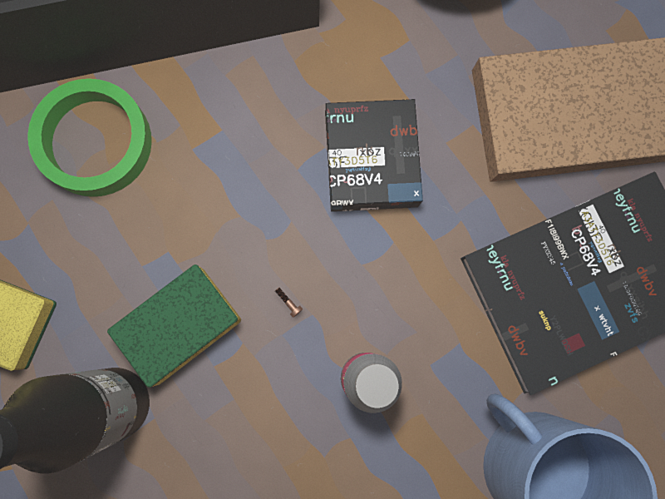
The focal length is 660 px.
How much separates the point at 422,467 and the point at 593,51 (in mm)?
389

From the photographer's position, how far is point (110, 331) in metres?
0.526

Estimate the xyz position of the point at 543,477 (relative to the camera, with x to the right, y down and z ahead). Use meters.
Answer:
(0.176, 0.191, 0.548)

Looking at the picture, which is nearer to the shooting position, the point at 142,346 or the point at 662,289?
the point at 142,346

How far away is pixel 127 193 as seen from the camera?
57.6 cm

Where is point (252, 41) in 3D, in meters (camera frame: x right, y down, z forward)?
(-0.073, -0.190, 0.599)

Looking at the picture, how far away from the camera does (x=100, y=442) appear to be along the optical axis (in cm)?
43.5

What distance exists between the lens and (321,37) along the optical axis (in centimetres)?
60.1

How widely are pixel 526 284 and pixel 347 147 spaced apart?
0.192 metres

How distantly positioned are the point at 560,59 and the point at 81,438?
0.483 m

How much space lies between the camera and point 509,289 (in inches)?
21.91

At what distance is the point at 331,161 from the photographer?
1.824ft

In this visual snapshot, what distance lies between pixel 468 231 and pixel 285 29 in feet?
0.804

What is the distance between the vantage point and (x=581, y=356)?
0.550m

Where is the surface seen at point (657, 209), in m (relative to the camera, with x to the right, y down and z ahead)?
(0.282, -0.035, 0.570)

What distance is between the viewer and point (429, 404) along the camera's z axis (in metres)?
0.558

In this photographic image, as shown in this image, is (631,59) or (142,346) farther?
(631,59)

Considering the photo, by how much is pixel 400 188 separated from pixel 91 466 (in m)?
0.346

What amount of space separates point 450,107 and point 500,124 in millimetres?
54

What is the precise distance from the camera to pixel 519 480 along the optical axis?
457mm
